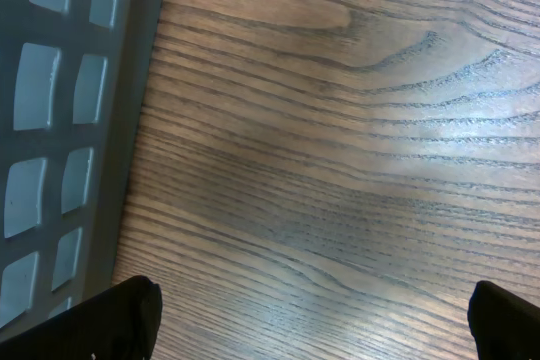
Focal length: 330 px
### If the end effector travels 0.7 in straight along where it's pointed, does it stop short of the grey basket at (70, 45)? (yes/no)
yes

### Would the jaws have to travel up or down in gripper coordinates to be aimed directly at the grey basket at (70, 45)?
up

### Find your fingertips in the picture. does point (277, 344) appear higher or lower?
lower

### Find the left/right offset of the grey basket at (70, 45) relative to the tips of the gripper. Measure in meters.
left: 0.077

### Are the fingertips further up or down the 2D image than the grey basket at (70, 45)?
down

